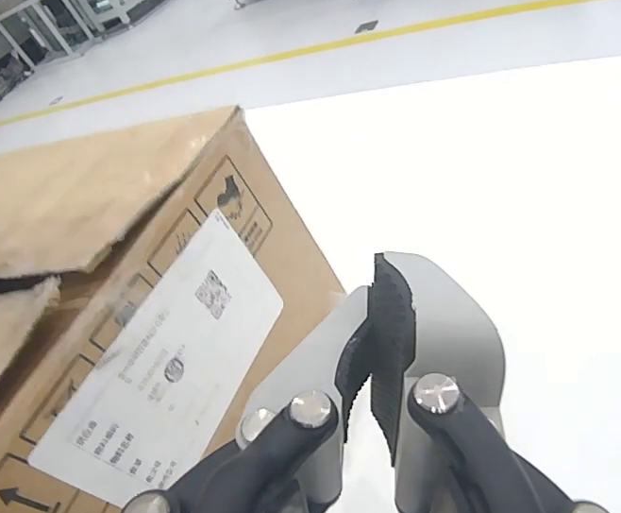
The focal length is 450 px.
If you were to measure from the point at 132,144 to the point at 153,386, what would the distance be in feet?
0.426

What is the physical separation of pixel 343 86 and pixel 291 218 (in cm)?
189.7

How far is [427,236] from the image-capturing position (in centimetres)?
35.8

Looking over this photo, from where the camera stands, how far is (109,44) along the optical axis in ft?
14.592

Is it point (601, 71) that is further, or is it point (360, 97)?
point (360, 97)

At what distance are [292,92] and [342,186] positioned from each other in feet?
6.170

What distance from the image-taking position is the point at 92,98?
343.0cm

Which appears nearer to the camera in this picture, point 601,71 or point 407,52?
point 601,71

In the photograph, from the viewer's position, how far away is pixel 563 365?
0.788 ft

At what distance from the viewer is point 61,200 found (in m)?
0.239

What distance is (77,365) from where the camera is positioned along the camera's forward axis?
7.08 inches

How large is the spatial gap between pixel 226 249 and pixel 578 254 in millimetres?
226

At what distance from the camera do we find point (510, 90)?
0.443m

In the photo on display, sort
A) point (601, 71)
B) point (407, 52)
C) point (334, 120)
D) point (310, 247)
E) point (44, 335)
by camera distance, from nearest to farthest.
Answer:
point (44, 335) < point (310, 247) < point (601, 71) < point (334, 120) < point (407, 52)

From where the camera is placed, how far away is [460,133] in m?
0.429

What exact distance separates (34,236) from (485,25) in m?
2.152

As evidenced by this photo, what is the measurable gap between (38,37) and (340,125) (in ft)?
17.678

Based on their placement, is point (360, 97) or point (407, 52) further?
point (407, 52)

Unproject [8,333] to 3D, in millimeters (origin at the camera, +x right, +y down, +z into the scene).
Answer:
(-107, 28, 173)

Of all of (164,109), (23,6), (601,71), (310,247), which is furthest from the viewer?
(23,6)

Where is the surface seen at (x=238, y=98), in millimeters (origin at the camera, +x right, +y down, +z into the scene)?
(-370, -780, 2398)

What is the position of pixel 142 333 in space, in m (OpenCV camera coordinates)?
(-0.072, 0.033, 0.202)

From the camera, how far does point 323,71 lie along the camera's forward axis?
2.219 metres
